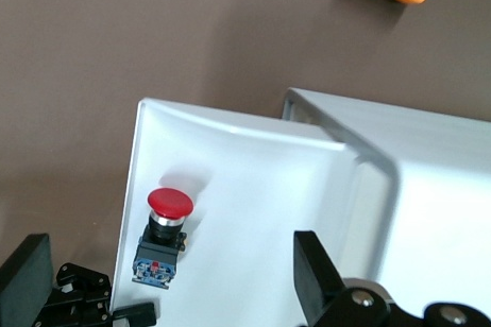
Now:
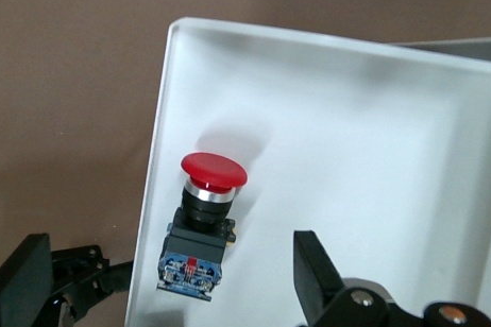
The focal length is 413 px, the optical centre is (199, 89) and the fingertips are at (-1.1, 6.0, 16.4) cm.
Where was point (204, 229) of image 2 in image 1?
[164, 242]
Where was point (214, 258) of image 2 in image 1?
[170, 261]
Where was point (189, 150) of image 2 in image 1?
[154, 186]
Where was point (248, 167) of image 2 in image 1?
[195, 198]
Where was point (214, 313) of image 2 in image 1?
[171, 297]
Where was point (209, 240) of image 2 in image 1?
[167, 250]
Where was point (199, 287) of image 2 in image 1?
[160, 280]
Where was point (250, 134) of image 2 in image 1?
[197, 175]
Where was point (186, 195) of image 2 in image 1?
[151, 221]
